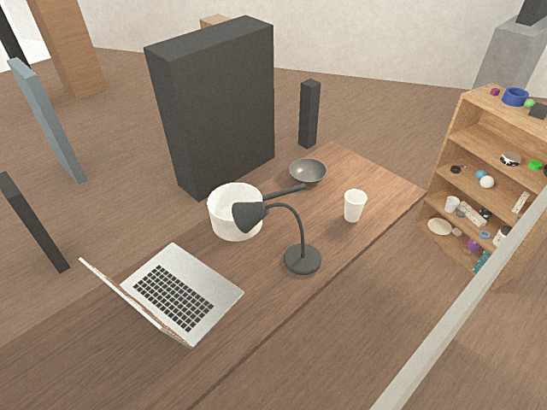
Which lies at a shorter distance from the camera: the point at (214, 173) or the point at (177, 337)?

the point at (177, 337)

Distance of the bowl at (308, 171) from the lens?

approximately 1.64 m

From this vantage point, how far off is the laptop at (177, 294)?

approximately 1.19 m

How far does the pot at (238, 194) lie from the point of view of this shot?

approximately 1.46 m

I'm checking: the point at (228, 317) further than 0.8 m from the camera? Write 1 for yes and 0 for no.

1

